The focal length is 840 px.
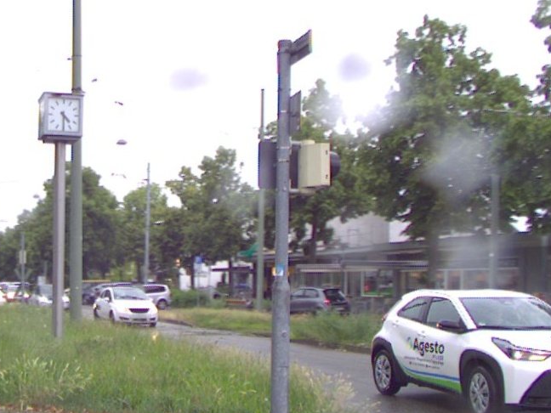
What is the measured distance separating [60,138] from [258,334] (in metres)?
12.0

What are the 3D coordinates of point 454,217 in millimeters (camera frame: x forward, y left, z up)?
(38441, -7289, -541)

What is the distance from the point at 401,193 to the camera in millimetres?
40443

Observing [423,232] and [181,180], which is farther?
[181,180]

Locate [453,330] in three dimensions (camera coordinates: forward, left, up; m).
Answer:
(11.57, -2.22, -1.56)

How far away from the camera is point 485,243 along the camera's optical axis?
38331mm

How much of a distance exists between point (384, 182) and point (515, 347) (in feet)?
94.2

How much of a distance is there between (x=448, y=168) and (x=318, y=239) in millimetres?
15142

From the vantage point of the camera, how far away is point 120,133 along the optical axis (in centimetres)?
4254

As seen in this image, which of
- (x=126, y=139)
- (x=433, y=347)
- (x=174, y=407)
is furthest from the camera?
(x=126, y=139)

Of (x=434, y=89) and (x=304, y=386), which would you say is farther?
(x=434, y=89)

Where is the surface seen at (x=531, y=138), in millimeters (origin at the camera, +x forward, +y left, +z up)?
(30540, -8098, 2033)

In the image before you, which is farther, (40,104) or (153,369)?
(40,104)

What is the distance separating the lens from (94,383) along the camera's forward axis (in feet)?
32.0

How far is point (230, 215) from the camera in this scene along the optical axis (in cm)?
6008

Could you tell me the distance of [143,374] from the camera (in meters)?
10.9

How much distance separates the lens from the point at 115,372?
11.3m

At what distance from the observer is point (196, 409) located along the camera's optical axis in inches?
372

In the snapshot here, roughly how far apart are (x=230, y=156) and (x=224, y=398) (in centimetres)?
5403

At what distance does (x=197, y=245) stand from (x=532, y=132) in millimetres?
34792

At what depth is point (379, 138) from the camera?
39724mm

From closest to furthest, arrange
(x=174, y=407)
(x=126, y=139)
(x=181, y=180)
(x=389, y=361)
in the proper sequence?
(x=174, y=407), (x=389, y=361), (x=126, y=139), (x=181, y=180)

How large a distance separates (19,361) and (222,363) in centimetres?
299
